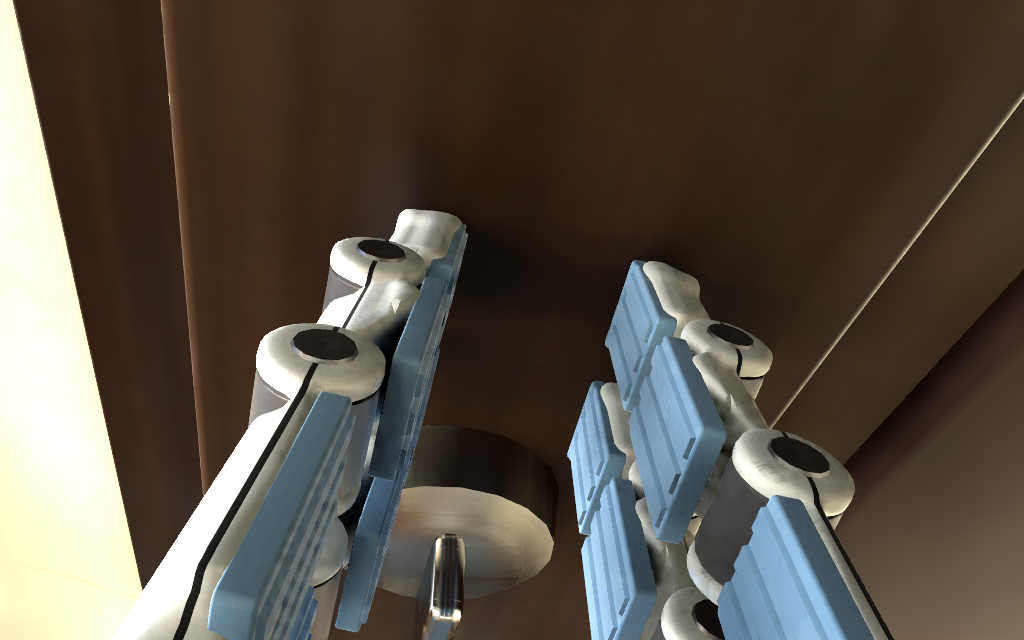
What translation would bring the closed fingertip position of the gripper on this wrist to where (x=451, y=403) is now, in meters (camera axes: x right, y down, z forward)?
(-0.016, 0.007, 0.042)

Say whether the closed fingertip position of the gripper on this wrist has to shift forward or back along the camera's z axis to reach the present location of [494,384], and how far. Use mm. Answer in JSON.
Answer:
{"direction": "forward", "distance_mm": 37}

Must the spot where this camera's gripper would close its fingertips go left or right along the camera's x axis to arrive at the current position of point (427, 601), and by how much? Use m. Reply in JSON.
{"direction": "left", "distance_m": 0.021}

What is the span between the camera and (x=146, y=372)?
0.309 m

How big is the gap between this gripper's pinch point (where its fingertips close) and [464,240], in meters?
0.030

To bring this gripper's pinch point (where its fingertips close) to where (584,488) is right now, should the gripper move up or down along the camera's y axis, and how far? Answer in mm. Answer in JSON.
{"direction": "down", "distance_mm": 20}

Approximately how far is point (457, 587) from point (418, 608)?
0.024 meters

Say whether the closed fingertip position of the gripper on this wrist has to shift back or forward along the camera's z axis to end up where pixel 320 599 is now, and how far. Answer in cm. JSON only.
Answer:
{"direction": "back", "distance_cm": 4.3}

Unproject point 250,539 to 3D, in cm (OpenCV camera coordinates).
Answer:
(-2.1, 1.8, 6.6)

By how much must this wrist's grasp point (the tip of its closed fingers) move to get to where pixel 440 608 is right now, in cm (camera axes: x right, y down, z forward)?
(-1.8, 5.1, 3.1)

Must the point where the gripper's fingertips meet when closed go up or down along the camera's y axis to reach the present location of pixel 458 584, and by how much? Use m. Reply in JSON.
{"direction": "down", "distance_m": 0.047}

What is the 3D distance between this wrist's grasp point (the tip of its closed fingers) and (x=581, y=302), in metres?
0.028

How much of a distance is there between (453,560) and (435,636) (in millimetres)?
17

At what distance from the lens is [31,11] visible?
209mm

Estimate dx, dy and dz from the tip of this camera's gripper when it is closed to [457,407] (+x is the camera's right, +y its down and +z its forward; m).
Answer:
(-0.015, 0.008, 0.043)

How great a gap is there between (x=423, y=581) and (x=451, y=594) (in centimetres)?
2.0

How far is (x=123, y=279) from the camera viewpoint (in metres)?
0.275

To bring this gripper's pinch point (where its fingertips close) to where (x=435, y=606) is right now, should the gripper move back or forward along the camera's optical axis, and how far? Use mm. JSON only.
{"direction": "forward", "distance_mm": 31}

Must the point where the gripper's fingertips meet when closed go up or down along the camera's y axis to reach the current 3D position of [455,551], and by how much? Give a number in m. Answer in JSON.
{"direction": "down", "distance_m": 0.041}

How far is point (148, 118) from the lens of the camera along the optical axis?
228 millimetres
